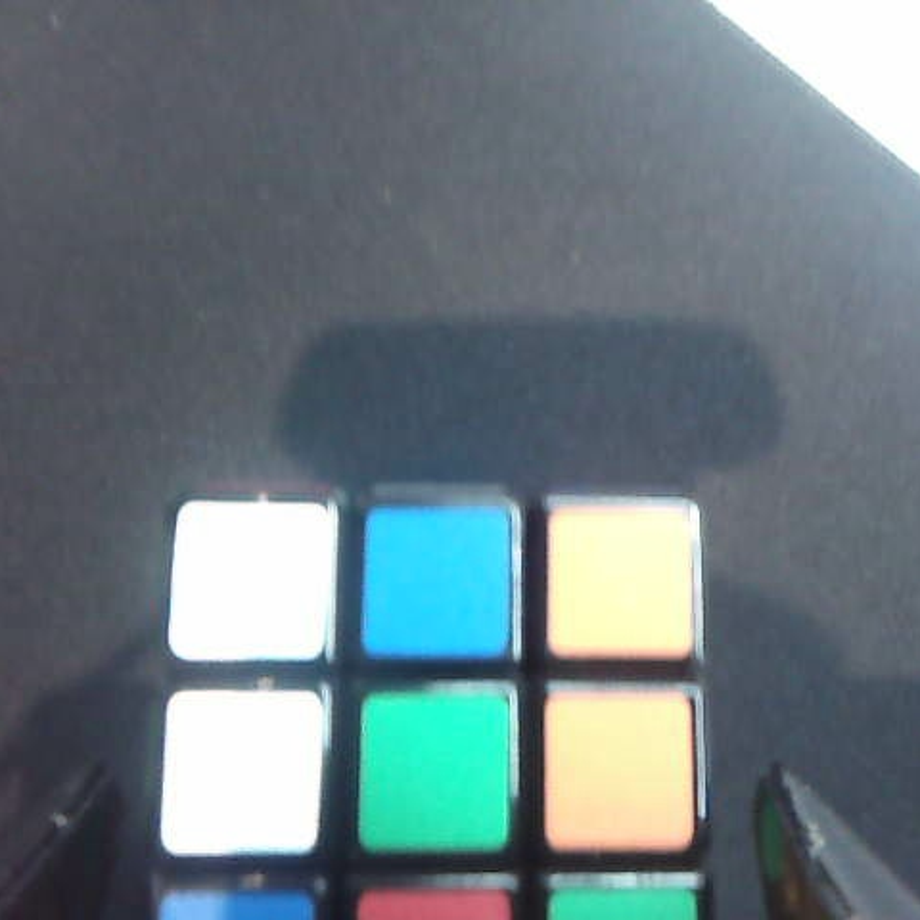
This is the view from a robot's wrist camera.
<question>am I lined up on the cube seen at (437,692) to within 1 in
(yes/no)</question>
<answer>yes</answer>
